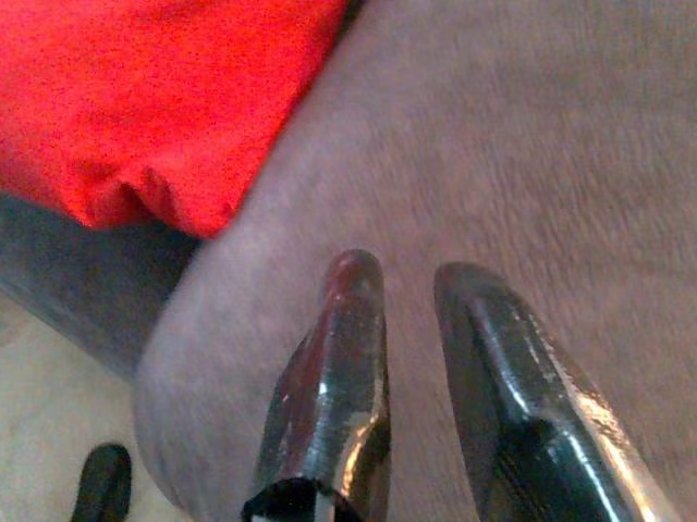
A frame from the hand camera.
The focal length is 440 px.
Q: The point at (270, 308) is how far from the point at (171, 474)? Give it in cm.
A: 7.8 centimeters
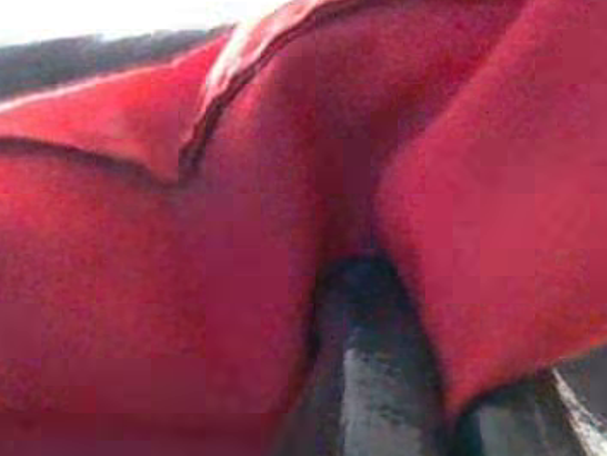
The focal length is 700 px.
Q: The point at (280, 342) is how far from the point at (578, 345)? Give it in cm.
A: 3.8 centimeters
